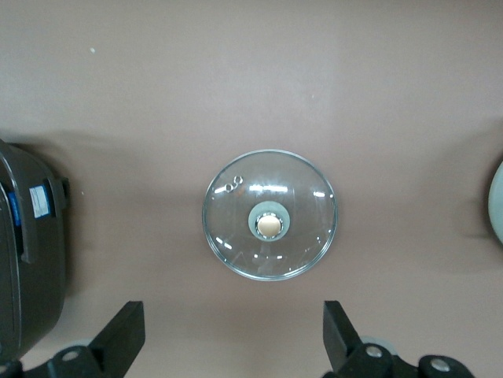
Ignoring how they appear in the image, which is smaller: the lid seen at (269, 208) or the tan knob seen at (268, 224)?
the tan knob
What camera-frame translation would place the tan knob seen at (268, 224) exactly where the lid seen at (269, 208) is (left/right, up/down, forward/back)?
0.004 m right; 0.026 m up; 0.019 m forward
